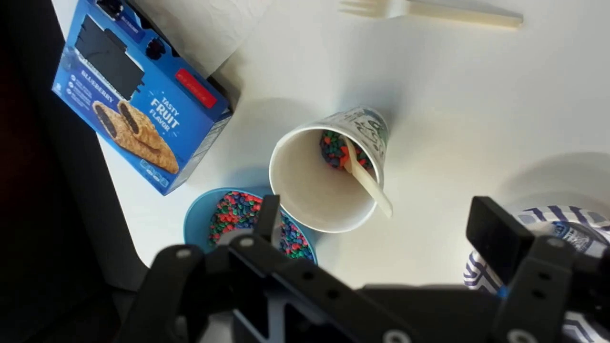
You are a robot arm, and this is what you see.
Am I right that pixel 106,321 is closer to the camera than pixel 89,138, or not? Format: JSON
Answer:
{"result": false}
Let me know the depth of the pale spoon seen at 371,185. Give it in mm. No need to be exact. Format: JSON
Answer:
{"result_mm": 253}
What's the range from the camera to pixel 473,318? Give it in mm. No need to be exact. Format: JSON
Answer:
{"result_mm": 85}
